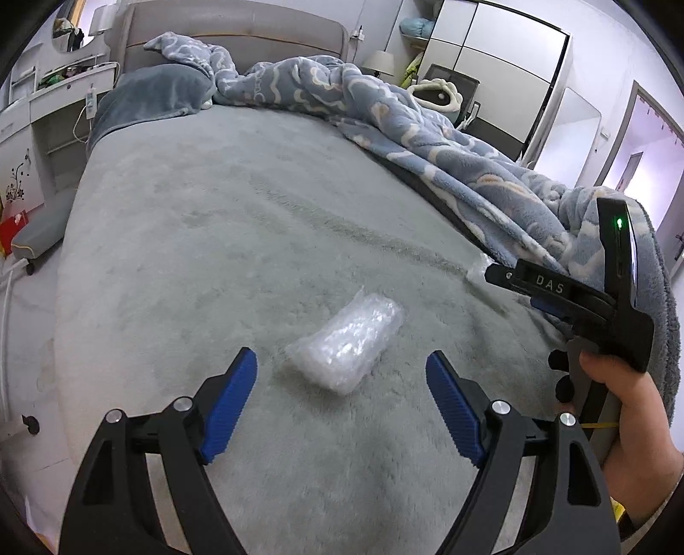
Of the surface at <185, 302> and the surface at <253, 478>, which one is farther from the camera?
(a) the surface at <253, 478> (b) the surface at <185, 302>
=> (b) the surface at <185, 302>
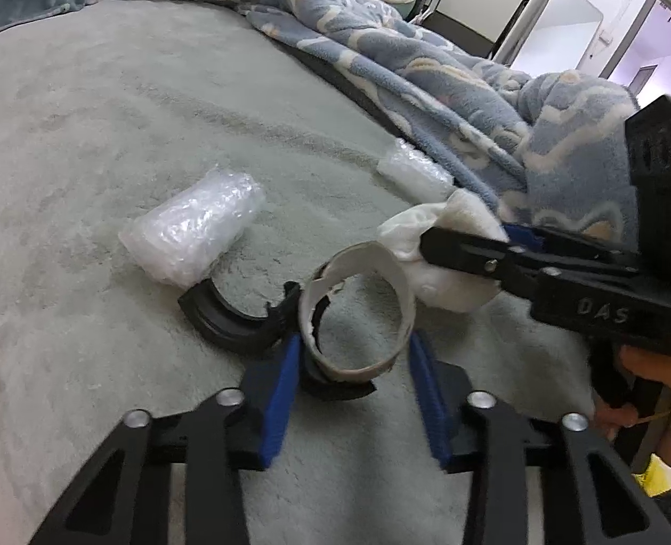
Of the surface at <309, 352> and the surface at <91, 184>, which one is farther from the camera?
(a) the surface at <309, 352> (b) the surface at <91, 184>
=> (b) the surface at <91, 184>
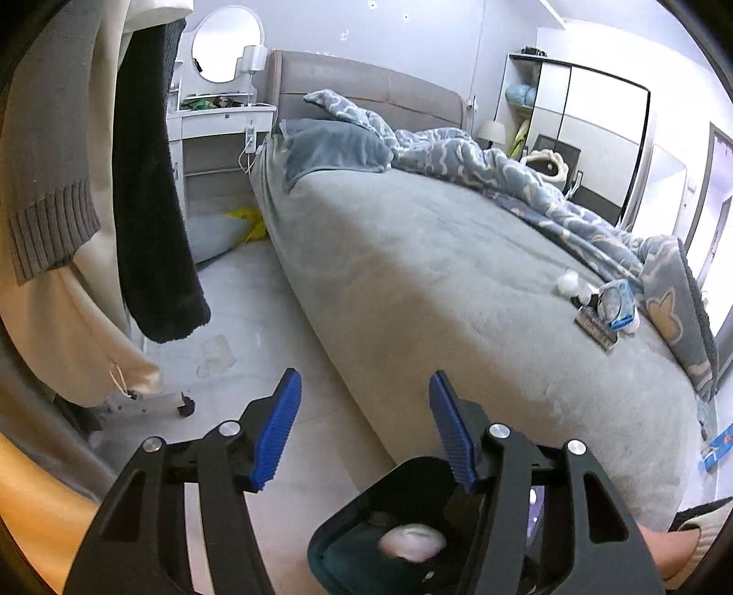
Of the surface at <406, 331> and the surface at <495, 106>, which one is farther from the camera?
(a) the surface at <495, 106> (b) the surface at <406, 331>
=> (a) the surface at <495, 106>
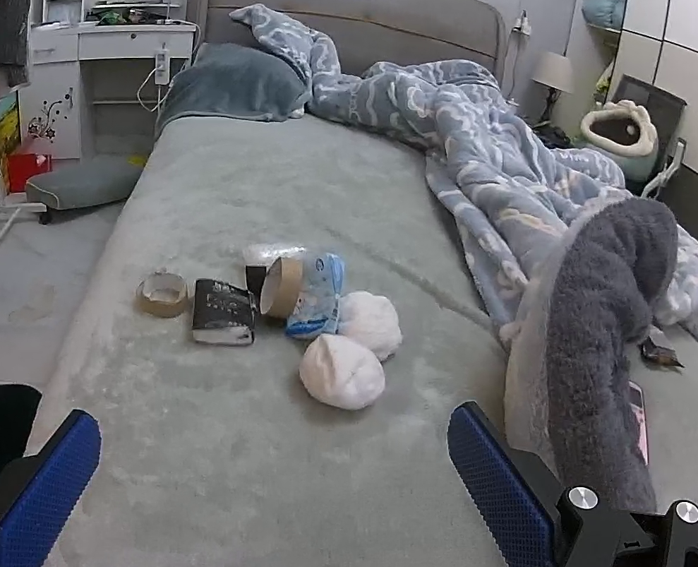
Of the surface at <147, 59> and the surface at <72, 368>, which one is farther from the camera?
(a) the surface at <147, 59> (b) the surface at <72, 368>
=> (a) the surface at <147, 59>
